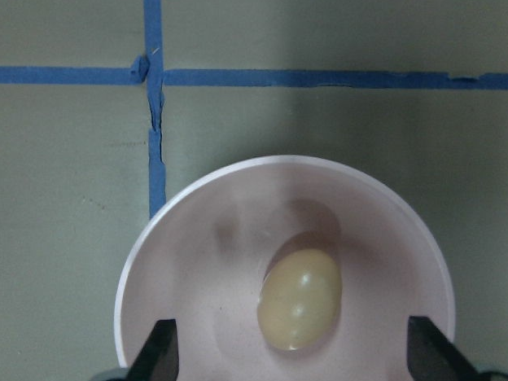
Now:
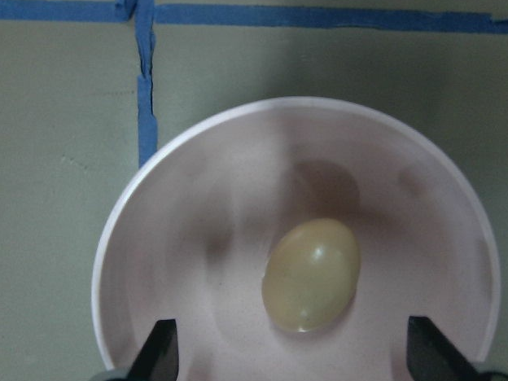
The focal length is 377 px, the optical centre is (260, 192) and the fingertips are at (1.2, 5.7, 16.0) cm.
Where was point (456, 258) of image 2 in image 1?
[420, 283]
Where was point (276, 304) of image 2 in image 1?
[269, 326]
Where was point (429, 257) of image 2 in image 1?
[399, 282]
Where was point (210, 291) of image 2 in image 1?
[212, 315]
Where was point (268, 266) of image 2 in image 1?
[262, 292]
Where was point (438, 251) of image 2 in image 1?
[406, 277]
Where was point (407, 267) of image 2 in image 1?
[382, 291]
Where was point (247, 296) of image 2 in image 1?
[244, 320]
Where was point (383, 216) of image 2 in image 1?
[360, 247]
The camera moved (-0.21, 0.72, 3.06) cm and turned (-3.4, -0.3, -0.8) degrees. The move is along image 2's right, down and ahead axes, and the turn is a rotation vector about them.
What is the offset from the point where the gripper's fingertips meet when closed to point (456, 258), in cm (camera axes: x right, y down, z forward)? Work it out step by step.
Match in image 1: (420, 283)
Lens distortion: small
Corrected for the turn = (420, 283) rotated by (3.4, 0.3, 0.8) degrees = (419, 262)
Shift in x = 419 - 456 = -37 px
Pixels from centre = 419 - 260 = 159 px
Depth = (focal length × move right - pixels from centre × move ahead) / shift = (377 × (-0.21) - 159 × 3.06) / (-37) = (-79.17 - 486.54) / (-37) = -565.71 / (-37) = 15.3 cm
Right of the camera = (x - centre x) × depth / focal length = (456 - 260) × 15.3 / 377 = 8.0 cm
Down from the camera = (y - centre y) × depth / focal length = (258 - 192) × 15.3 / 377 = 2.7 cm
From the fingertips = (right, down, depth) - fingertips = (8.0, 2.7, 15.3) - (1.2, 5.7, 16.0) = (6.8, -3.0, -0.7) cm
Between the fingers? no
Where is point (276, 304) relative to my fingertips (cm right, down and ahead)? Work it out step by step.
Match in image 1: (269, 326)
Lens distortion: small
Corrected for the turn = (269, 326) rotated by (3.4, 0.3, 0.8) degrees = (269, 301)
Shift in x = 269 - 276 = -7 px, too small to triangulate
Depth by eye ≈ 17.8 cm
Right of the camera = (x - centre x) × depth / focal length = (276 - 260) × 17.8 / 377 = 0.8 cm
Down from the camera = (y - centre y) × depth / focal length = (304 - 192) × 17.8 / 377 = 5.3 cm
From the fingertips = (right, down, depth) - fingertips = (0.8, 5.3, 17.8) - (1.2, 5.7, 16.0) = (-0.4, -0.4, 1.8) cm
Between the fingers? no
